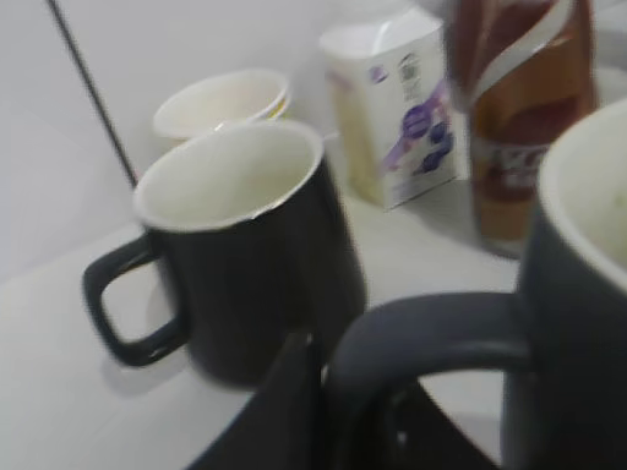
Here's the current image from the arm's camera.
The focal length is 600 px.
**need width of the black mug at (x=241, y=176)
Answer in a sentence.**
The black mug at (x=241, y=176) has a width of 11 centimetres.

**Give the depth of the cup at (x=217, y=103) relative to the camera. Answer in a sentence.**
From the lens, the cup at (x=217, y=103) is about 34 centimetres away.

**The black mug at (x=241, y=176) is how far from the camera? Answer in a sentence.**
Measured from the camera, the black mug at (x=241, y=176) is 28 centimetres away.

